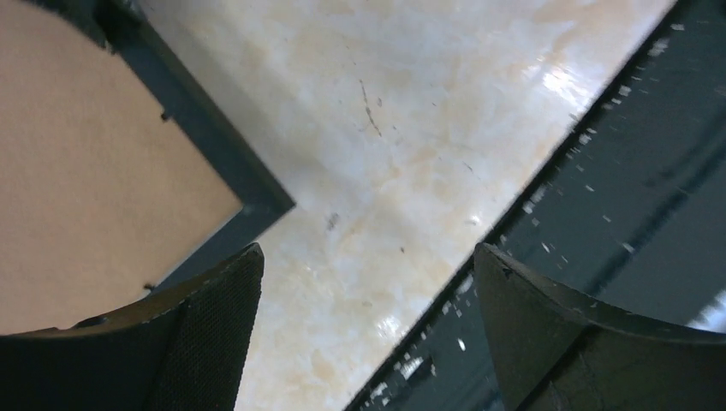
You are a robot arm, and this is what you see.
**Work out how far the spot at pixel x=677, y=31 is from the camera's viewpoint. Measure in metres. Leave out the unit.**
0.18

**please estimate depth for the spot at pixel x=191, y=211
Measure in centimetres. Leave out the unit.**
23

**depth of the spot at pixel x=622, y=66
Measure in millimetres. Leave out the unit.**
188

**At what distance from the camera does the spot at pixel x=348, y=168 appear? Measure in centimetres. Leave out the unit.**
22

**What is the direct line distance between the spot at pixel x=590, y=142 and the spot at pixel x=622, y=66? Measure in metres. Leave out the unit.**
0.04

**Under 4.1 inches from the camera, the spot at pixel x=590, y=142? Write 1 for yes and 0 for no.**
0

